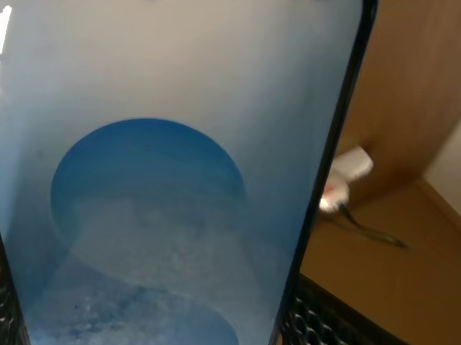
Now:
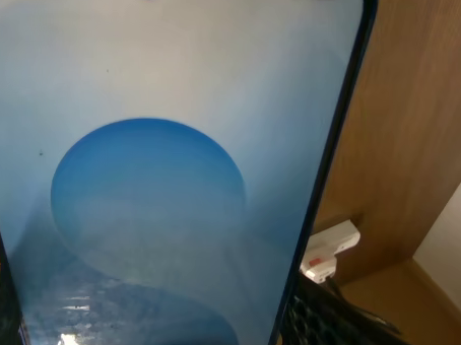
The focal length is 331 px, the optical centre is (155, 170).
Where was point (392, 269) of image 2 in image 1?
[402, 191]
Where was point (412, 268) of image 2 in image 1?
[423, 186]
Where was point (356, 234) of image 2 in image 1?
[369, 162]
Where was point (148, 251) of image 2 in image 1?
moved
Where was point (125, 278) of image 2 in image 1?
moved
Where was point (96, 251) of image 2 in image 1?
moved
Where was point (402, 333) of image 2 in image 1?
[409, 249]
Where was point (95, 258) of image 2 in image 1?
moved
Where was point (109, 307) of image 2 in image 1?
moved
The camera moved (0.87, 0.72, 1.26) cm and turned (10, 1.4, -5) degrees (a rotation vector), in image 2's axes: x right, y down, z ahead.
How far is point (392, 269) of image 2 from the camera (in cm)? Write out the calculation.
In image 1: (402, 191)
Lens distortion: small
With the camera's turn undone = (402, 191) rotated by (-10, -1.4, 5) degrees = (392, 271)
Parallax in y = 271 - 269 = 2 px, too small to triangulate
Estimated depth ≈ 80.4 cm
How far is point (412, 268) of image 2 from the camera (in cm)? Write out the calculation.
In image 1: (423, 186)
Lens distortion: small
With the camera's turn undone = (423, 186) rotated by (-10, -1.4, 5) degrees = (413, 268)
Parallax in x = 413 - 412 = 1 px, too small to triangulate
Estimated depth ≈ 79.4 cm
